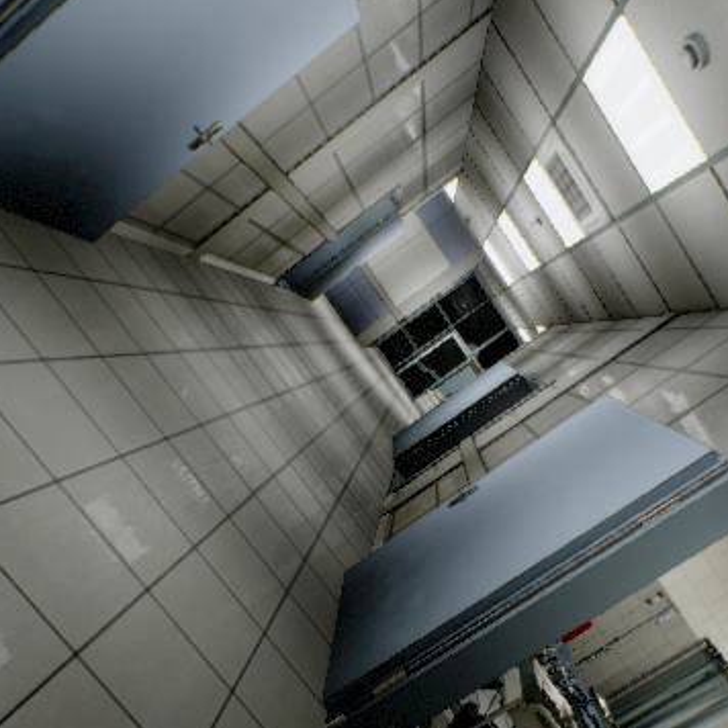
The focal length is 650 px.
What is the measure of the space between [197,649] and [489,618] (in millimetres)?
1201

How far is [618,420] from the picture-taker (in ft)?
11.4

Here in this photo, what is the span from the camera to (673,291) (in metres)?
5.64

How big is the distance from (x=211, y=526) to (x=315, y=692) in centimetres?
93

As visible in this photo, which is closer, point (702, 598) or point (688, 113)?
point (688, 113)

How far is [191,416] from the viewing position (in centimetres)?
384

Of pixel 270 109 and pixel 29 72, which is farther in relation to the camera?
pixel 270 109

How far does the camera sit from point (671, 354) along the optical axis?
4767mm

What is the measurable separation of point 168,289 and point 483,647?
11.9 feet

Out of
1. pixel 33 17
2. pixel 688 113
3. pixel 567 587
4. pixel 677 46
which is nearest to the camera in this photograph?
pixel 567 587

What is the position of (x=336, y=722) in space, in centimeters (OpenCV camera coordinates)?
(-12, 160, 269)

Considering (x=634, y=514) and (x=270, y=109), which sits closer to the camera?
(x=634, y=514)

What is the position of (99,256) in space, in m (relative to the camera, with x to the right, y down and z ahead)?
(-1.60, -0.60, 4.31)

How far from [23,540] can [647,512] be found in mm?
2293

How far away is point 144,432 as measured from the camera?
320 cm

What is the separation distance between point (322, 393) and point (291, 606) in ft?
14.6

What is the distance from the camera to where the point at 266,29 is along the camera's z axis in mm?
3616

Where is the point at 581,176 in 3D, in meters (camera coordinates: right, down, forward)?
(1.95, -1.58, 6.04)

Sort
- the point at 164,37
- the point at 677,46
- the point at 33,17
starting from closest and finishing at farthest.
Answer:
the point at 33,17 < the point at 164,37 < the point at 677,46

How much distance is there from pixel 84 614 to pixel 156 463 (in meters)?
1.13

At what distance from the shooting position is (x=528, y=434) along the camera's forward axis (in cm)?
541

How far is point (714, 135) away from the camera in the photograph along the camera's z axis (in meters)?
3.81

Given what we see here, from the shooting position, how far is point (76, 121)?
10.9ft
